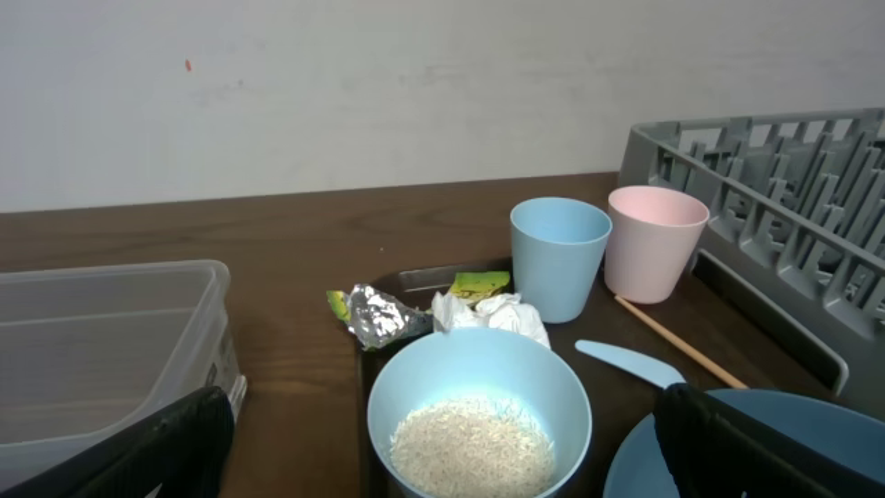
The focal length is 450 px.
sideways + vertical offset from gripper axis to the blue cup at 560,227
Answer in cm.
The gripper should go 9.4 cm right and 7.3 cm down.

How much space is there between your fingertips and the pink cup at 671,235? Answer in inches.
Something like 11.7 in.

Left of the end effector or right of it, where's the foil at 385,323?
Looks like left.

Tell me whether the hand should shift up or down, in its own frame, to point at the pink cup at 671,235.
In the tool frame, pointing straight at the pink cup at 671,235 requires the gripper to move down.

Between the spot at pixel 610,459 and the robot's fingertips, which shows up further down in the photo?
The spot at pixel 610,459 is further down in the photo.

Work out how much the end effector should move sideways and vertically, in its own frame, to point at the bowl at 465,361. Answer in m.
To line the gripper up with the bowl at 465,361 in its own frame, it should move 0.013 m right and 0.117 m down.

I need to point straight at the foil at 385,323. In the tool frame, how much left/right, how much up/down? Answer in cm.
In the end effector's frame, pointing the fingers straight at the foil at 385,323 calls for a shift of 4.4 cm left and 12.2 cm down.

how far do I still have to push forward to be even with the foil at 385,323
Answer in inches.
8.0 in from the fingertips.

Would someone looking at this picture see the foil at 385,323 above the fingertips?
Yes.

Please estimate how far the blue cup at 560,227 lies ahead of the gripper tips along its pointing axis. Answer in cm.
26.8 cm or so.

